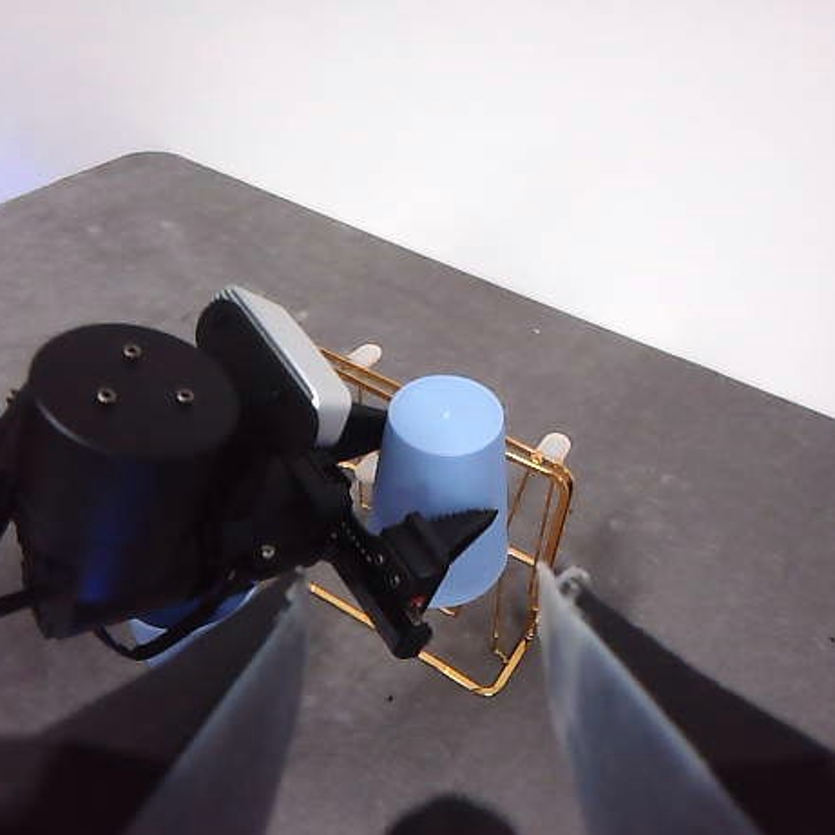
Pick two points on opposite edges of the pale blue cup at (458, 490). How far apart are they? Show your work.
True size ≈ 5.8 cm
Endpoints: (375, 490), (506, 490)
Apparent size = 506 - 375 = 131 px
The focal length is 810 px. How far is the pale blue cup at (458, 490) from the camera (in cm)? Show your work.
Depth = focal length × true size / apparent size = 810 × 5.8 / 131 = 35.9 cm
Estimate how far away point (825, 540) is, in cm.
70.7
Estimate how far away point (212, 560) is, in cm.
31.3
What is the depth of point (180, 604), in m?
0.32
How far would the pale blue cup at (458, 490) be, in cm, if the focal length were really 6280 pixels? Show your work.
Depth = focal length × true size / apparent size = 6280 × 5.8 / 131 = 278.0 cm
